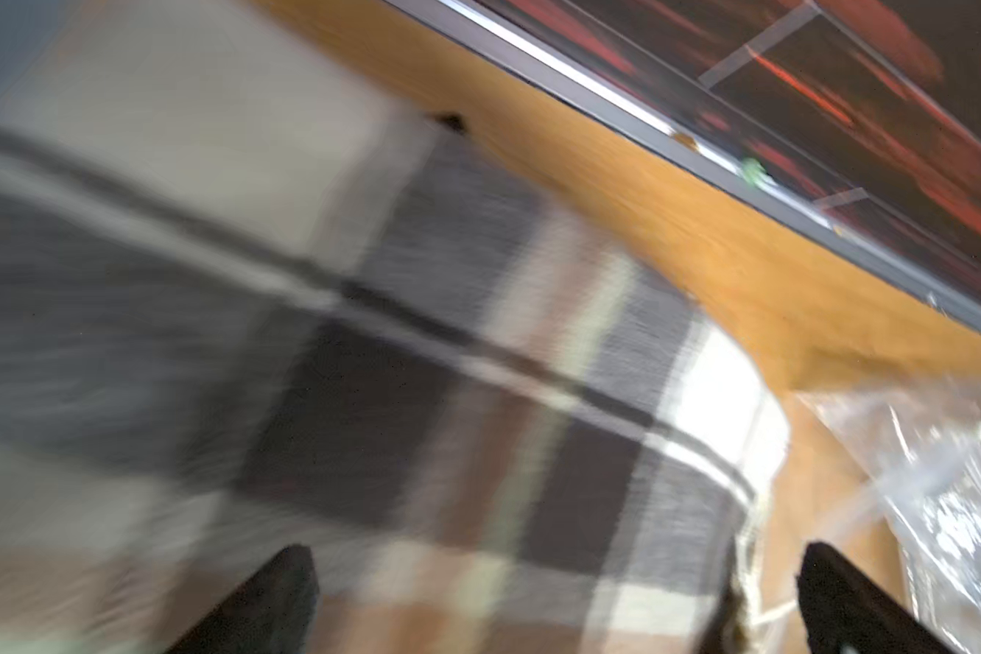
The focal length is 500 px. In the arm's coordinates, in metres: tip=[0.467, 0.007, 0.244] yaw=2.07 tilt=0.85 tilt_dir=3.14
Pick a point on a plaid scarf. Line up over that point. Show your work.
Plaid scarf: pixel (434, 420)
Where the gripper would land: (434, 508)
Offset right in the image ≈ -0.003 m
Offset up in the image ≈ 0.024 m
Image right, in the arm's axes = (cos(yaw), sin(yaw)) = (cos(2.07), sin(2.07)) = (-0.479, 0.878)
Image up, in the arm's axes = (-sin(yaw), cos(yaw)) = (-0.878, -0.479)
Move = offset right × image right + offset up × image up = -0.003 × (-0.479, 0.878) + 0.024 × (-0.878, -0.479) = (-0.020, -0.014) m
New position = tip + move = (0.467, 0.007) + (-0.020, -0.014) = (0.447, -0.007) m
Distance to move = √((-0.020)² + (-0.014)²) = 0.024 m
Lined up already (within 0.02 m)? 0.024 ≥ 0.02, so no
